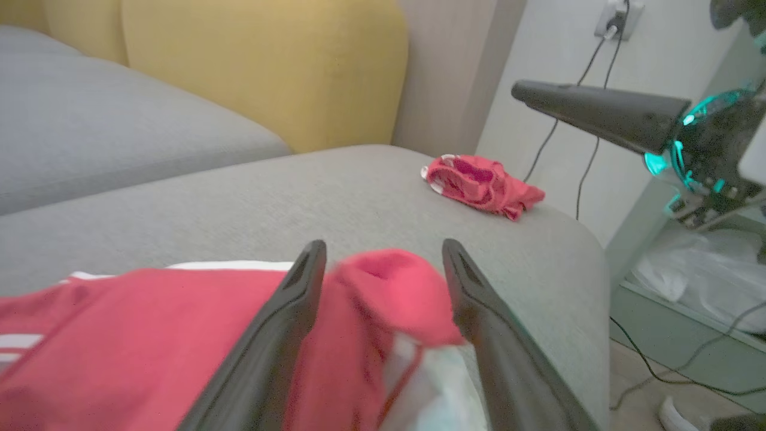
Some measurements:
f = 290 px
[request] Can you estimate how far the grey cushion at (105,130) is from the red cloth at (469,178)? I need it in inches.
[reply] 23.5
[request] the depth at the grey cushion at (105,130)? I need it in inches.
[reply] 18.4
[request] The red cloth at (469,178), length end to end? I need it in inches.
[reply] 6.7
